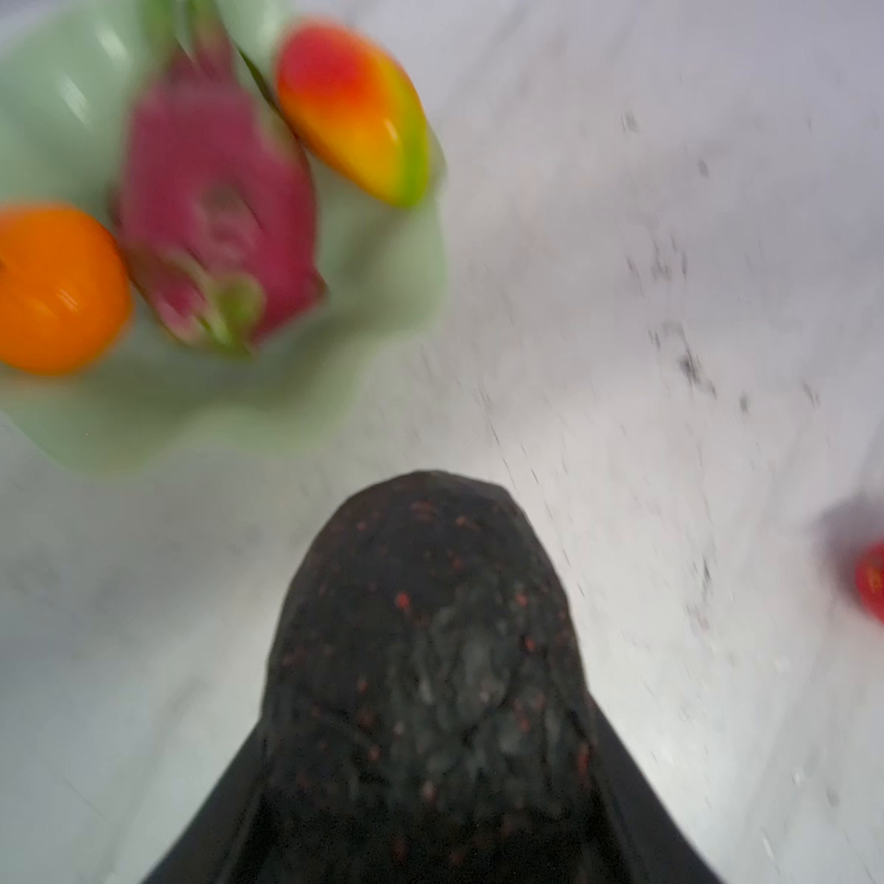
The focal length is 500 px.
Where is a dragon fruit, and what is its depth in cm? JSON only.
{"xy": [215, 207], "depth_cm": 18.6}
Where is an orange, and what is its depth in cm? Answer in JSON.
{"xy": [38, 283], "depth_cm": 18.2}
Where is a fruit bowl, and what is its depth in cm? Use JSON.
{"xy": [29, 127], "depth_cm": 23.1}
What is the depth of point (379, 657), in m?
0.061
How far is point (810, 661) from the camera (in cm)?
25.3
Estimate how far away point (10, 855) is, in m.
0.198
